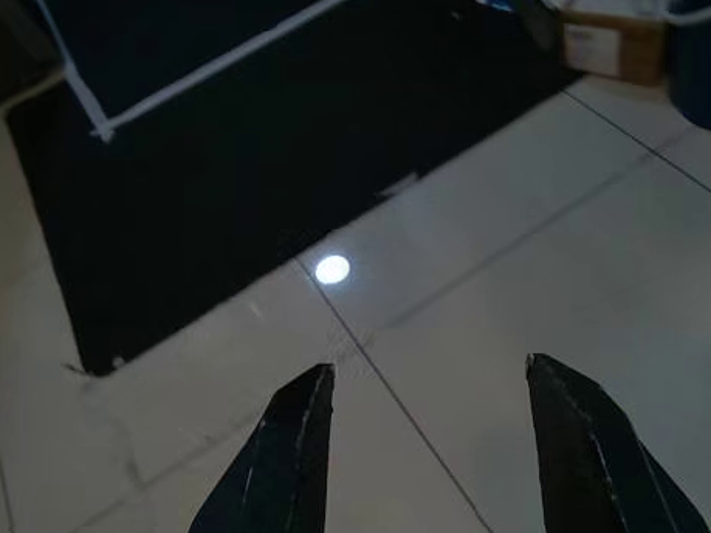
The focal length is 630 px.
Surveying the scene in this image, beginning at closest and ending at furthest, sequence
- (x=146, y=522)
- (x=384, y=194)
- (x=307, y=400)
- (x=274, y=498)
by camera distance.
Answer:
(x=274, y=498), (x=307, y=400), (x=146, y=522), (x=384, y=194)

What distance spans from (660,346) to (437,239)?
355 millimetres

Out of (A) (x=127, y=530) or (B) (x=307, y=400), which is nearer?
(B) (x=307, y=400)

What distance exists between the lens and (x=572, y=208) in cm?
95.6

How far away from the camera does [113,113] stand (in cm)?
141.8

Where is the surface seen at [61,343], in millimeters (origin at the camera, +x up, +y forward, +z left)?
(-128, 1070, 487)

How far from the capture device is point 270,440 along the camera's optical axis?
0.083 m

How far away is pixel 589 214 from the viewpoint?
94.0cm

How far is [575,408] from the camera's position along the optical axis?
8.5cm

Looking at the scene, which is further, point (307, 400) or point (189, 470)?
point (189, 470)

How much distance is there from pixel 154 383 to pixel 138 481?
0.490ft

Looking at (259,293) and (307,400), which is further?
(259,293)

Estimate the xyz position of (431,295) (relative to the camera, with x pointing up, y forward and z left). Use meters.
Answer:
(-0.043, 0.933, -0.112)

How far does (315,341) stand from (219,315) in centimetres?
17.7

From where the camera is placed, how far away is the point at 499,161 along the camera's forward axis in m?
1.046

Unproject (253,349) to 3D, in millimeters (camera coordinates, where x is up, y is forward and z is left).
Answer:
(-125, 960, 153)

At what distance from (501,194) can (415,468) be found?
0.453 metres

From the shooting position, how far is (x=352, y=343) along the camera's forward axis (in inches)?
36.27

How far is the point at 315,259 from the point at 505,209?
31.0cm

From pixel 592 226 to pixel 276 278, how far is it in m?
0.491

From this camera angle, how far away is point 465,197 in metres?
1.023

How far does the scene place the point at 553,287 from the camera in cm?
88.7

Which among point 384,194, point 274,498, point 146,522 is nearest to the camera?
point 274,498
